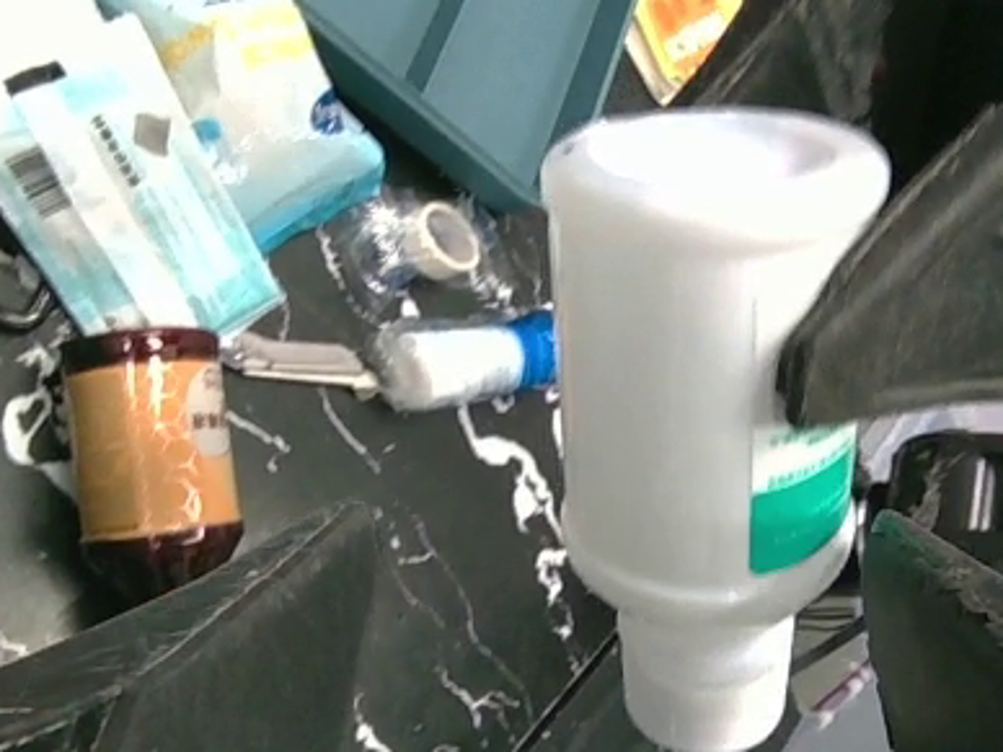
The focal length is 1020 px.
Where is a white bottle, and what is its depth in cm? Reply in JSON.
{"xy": [704, 223], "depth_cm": 11.6}
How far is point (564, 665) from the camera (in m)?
0.441
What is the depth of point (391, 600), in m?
0.380
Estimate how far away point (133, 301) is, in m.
0.310
